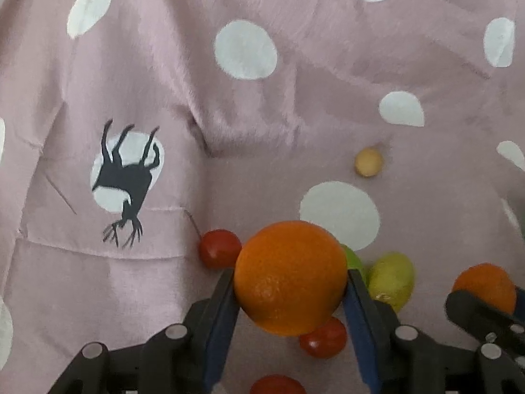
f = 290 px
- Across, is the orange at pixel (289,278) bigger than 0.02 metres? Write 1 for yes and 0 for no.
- 1
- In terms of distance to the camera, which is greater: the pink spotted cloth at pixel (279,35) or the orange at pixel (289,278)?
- I'd go with the pink spotted cloth.
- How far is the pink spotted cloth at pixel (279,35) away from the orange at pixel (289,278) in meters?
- About 0.269 metres apart.
